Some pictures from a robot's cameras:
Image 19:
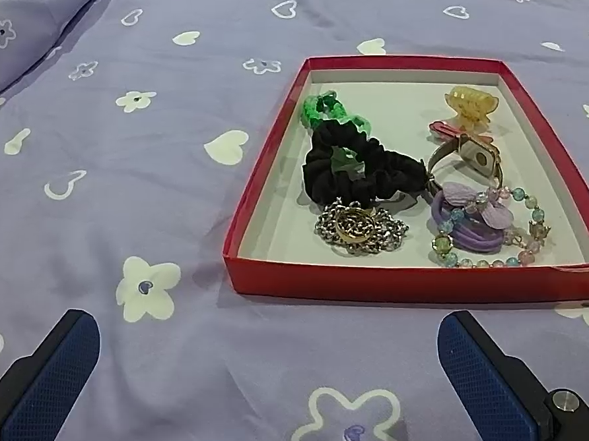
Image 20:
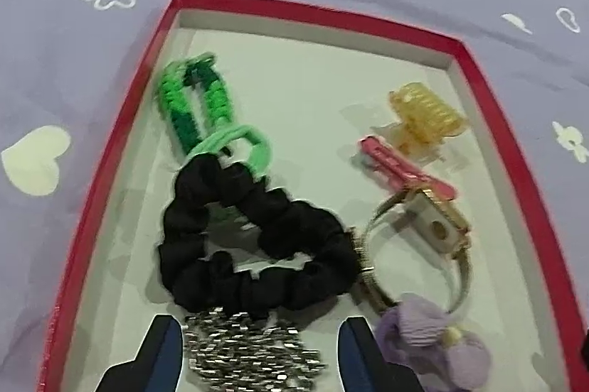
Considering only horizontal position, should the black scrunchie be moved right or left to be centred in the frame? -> Right
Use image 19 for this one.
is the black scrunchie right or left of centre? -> Right
